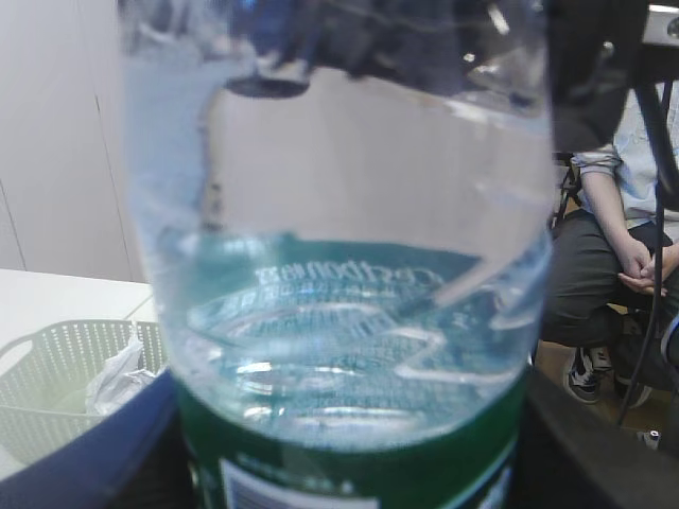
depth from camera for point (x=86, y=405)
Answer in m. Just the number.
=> 0.556
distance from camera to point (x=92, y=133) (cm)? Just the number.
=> 146.3
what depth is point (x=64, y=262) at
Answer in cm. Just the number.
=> 142.5
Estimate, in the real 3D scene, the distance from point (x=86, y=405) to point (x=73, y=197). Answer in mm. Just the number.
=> 1022
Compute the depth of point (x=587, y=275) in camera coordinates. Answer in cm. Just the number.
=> 127.1
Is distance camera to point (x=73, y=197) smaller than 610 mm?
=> Nope.
